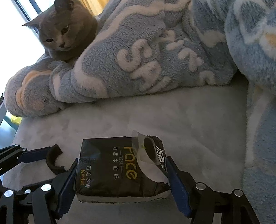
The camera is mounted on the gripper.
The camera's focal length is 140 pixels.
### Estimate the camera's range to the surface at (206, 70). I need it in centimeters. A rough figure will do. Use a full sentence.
Measured from the camera, the surface at (206, 70) is 18 cm away.

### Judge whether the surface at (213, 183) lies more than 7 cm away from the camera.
Yes

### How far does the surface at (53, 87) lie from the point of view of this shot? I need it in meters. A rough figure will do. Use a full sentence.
From the viewpoint of this photo, the surface at (53, 87) is 0.21 m away.

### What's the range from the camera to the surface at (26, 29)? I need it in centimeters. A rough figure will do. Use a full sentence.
The distance between the lens and the surface at (26, 29) is 130 cm.

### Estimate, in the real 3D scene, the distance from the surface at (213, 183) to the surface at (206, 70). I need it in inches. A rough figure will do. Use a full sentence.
The real-world distance between the surface at (213, 183) and the surface at (206, 70) is approximately 6 in.

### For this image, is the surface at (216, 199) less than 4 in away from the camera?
Yes

